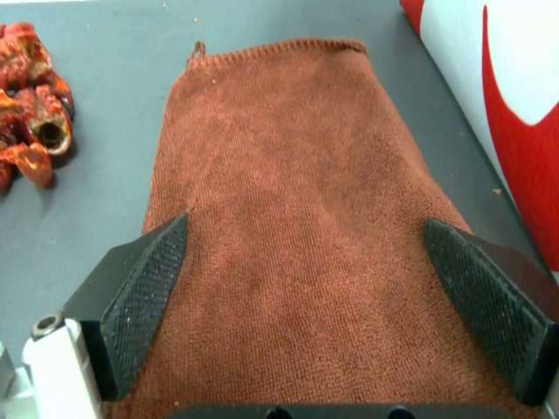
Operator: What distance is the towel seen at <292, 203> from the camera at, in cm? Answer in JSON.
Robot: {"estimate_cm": 12.4}
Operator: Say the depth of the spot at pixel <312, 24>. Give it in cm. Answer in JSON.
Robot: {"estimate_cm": 24.6}
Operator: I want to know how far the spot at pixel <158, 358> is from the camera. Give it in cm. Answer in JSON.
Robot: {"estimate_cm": 9.4}
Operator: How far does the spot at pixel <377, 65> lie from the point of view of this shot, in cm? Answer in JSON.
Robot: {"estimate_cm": 20.6}
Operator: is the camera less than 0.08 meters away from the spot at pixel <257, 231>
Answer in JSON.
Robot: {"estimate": false}
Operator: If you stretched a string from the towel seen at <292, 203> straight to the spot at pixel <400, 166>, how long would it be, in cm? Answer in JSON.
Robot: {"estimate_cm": 5.2}
